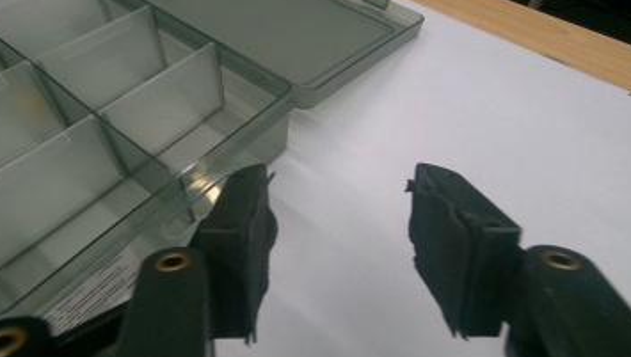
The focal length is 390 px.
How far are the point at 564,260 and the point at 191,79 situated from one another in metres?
0.165

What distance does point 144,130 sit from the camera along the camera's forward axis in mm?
176

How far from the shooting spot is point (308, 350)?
5.75 inches

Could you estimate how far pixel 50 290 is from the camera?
111 mm

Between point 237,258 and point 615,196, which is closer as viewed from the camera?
point 237,258

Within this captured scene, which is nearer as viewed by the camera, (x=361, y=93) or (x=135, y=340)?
(x=135, y=340)

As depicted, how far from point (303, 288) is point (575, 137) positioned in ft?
0.590

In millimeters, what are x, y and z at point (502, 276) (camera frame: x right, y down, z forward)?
(34, 18, 72)

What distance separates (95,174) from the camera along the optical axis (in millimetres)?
165

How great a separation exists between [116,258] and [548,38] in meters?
0.346

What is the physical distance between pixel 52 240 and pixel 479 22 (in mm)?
335

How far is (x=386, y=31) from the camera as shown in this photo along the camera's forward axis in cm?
27.0

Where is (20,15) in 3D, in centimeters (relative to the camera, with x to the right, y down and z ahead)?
(-15.2, -8.4, 19.3)

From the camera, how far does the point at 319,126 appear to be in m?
0.213

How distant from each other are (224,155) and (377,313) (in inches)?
3.43

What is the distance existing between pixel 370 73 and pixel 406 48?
39 mm

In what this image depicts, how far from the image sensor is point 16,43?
0.648ft

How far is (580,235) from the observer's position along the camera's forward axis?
0.185m

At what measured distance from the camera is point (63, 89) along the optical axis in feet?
0.516

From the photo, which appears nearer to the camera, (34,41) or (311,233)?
(311,233)

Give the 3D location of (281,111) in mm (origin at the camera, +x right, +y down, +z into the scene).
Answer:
(-15, -30, 168)

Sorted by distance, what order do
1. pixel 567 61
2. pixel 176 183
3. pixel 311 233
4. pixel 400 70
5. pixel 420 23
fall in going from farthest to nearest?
pixel 567 61 → pixel 420 23 → pixel 400 70 → pixel 311 233 → pixel 176 183

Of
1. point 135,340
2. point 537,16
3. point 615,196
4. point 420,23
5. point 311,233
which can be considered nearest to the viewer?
point 135,340
